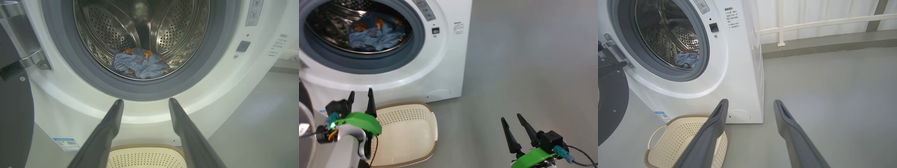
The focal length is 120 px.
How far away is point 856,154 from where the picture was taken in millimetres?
388

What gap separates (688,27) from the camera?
2.036 feet

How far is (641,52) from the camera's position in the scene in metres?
0.431

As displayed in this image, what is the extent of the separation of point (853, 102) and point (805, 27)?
70.3cm

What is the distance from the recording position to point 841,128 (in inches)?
18.62

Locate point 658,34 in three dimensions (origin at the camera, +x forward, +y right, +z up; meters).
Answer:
(0.512, -0.411, 0.224)

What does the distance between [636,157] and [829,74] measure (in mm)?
1220

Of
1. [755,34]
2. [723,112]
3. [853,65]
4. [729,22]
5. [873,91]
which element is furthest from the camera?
[853,65]

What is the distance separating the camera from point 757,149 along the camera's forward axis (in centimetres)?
48.1

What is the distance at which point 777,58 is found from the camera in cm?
105.9

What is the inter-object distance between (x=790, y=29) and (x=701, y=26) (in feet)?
2.879

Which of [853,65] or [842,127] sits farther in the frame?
[853,65]

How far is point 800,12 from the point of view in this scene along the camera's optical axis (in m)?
0.916

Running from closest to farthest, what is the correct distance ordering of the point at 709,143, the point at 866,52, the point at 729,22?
the point at 709,143
the point at 729,22
the point at 866,52

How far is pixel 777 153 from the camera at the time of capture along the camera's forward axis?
45.2cm

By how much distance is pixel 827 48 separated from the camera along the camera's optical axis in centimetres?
93.8

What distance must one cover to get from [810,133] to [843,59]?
0.686 m

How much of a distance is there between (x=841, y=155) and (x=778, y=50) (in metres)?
0.827

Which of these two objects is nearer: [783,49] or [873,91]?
[873,91]

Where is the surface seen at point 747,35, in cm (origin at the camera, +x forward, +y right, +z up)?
(30.6, 0.1, 12.7)

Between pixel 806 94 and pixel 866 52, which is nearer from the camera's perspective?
pixel 806 94

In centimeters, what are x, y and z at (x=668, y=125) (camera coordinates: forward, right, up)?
(50.6, -35.9, -19.2)

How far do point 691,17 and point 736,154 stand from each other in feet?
1.730
